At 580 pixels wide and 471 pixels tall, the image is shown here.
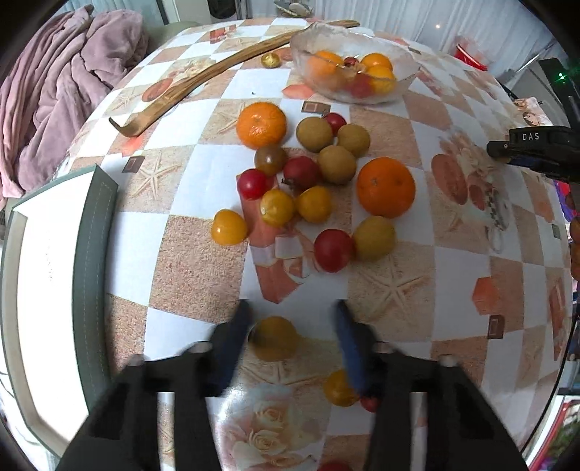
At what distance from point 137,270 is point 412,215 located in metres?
0.201

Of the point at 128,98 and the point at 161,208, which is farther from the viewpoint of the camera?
the point at 128,98

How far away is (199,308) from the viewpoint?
12.6 centimetres

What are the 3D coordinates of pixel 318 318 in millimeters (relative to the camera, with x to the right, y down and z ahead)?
(15, 41, 125)

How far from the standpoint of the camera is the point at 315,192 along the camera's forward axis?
127 millimetres

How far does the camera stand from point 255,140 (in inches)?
5.50

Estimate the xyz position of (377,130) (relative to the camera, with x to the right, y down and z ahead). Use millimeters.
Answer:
(74, -102, 166)

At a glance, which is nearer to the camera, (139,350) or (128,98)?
(139,350)

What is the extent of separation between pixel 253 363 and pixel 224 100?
22.7 cm

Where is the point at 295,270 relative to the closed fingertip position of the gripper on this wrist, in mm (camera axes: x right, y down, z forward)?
(2, -21, 3)

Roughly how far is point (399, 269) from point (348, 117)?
13.6 cm

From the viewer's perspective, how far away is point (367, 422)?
10.4 centimetres

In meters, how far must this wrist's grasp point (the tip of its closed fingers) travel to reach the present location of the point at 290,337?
0.025

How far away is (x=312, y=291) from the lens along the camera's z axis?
0.425 ft

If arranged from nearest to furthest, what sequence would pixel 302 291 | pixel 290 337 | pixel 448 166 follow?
pixel 290 337 → pixel 302 291 → pixel 448 166

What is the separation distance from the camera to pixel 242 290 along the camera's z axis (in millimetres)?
129

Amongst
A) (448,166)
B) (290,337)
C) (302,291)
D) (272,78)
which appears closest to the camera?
(290,337)

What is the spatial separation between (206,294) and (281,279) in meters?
0.048

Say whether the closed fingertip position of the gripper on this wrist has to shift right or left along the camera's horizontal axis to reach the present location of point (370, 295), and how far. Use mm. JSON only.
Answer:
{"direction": "right", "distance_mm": 48}

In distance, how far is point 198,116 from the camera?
0.173 meters

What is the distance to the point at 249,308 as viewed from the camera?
0.381 ft

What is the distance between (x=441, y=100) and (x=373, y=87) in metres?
0.141

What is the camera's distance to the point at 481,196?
0.491 ft

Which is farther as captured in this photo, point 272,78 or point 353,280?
point 272,78

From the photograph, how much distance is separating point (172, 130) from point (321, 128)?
0.141 metres

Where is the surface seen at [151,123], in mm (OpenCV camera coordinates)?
(-147, -130, 173)

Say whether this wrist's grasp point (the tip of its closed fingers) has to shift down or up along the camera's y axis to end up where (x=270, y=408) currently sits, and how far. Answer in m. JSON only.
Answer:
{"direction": "down", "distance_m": 0.062}
